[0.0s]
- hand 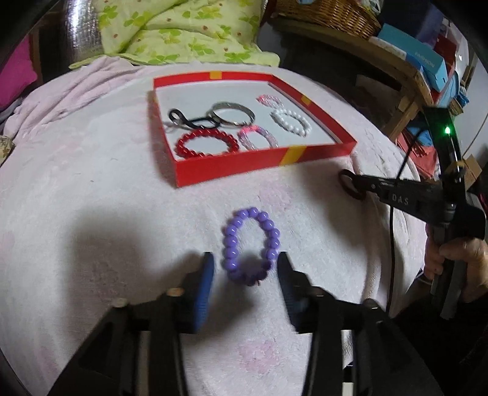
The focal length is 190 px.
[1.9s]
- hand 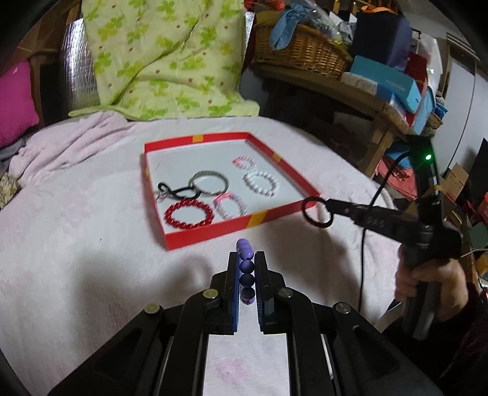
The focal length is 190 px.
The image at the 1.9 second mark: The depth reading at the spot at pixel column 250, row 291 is 11cm.
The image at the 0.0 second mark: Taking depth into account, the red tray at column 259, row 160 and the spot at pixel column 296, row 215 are 6cm apart.
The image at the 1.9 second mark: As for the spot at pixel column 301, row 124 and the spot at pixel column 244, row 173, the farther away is the spot at pixel column 301, row 124.
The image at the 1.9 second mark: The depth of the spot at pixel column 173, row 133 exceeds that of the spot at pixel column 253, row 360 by 33cm.
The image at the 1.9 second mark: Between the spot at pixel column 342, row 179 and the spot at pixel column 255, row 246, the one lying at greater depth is the spot at pixel column 342, row 179.
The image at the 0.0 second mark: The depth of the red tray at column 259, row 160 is 18cm.
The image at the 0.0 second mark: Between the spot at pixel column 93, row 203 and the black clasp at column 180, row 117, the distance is 14cm.
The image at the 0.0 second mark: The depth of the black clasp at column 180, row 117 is 20cm.
